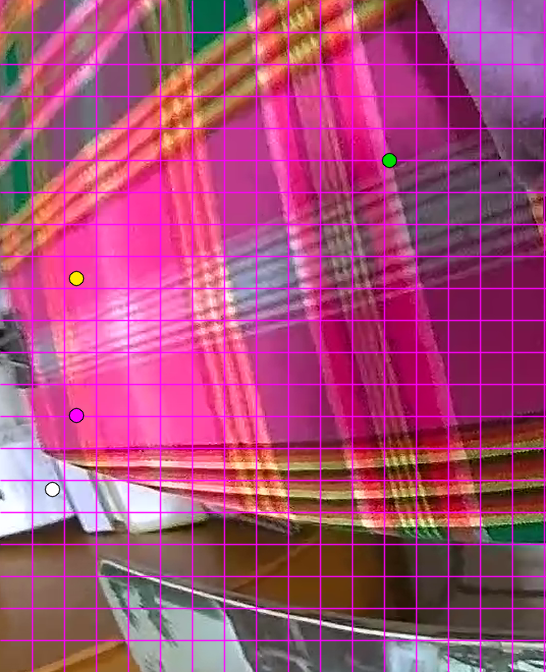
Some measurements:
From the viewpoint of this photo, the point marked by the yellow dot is 317mm away.
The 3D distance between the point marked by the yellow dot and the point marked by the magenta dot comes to 82mm.
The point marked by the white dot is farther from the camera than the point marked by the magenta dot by 716mm.
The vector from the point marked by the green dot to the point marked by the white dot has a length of 1048mm.
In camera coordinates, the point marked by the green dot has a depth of 169mm.
